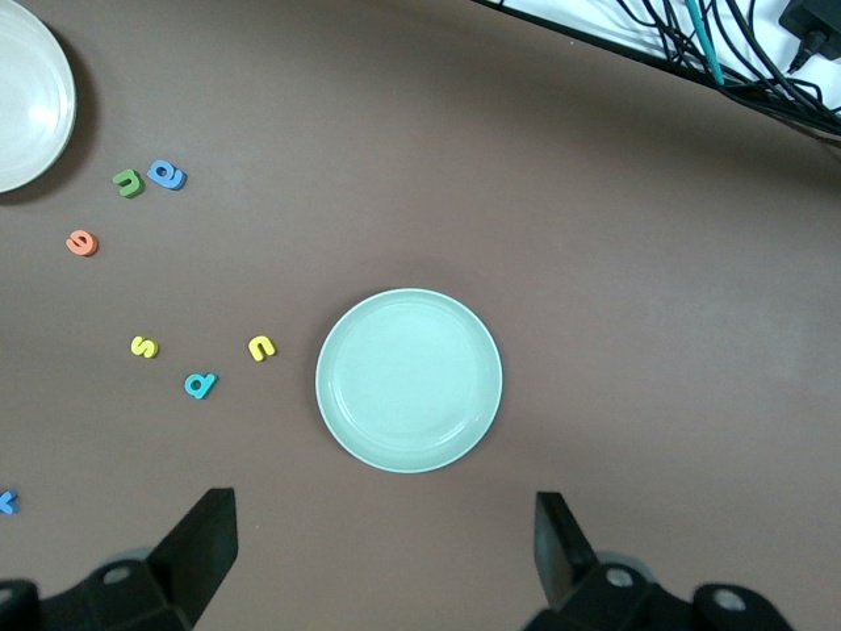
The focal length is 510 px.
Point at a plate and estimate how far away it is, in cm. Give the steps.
Location: (410, 367)
Edges: (343, 446), (475, 314)
Apparent size = sqrt((475 - 343)^2 + (446 - 314)^2) = 187 px
Real size: about 20.2 cm
Depth = focal length * real size / apparent size = 510 * 20.2 / 187 = 55.1 cm
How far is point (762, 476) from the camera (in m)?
0.596
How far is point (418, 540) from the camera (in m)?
0.579
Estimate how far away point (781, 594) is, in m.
0.605
